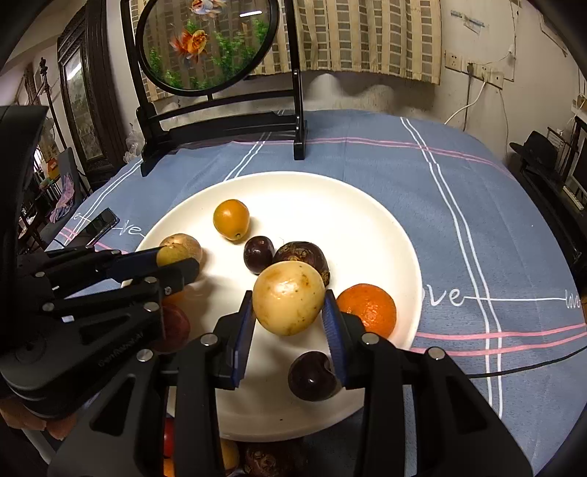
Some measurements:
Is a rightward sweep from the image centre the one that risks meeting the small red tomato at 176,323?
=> no
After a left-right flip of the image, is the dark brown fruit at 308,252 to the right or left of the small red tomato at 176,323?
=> left
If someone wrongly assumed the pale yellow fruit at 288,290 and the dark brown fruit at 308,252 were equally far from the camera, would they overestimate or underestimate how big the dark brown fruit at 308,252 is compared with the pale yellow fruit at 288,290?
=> underestimate
